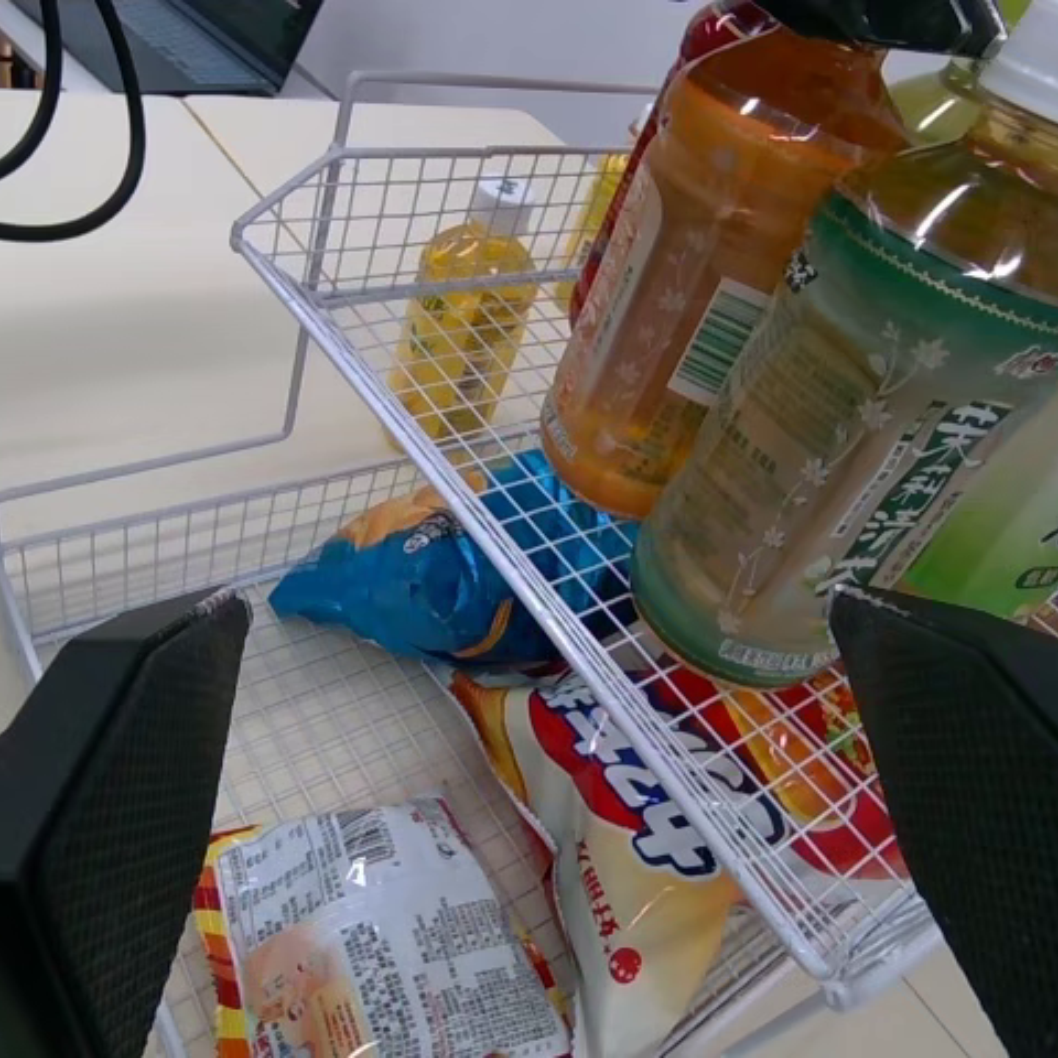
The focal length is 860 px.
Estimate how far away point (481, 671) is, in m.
0.341
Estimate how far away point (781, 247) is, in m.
0.189
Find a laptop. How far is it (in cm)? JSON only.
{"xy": [192, 45], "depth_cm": 109.2}
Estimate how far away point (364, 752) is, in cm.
33.6
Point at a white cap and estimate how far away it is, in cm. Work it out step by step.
Location: (505, 203)
Endpoints: (472, 206), (534, 206)
Span in pixels = 534 - 472 = 62 px
True span ~ 2.8 cm
Distance = focal length * true span / span in pixels = 860 * 2.8 / 62 = 38.8 cm
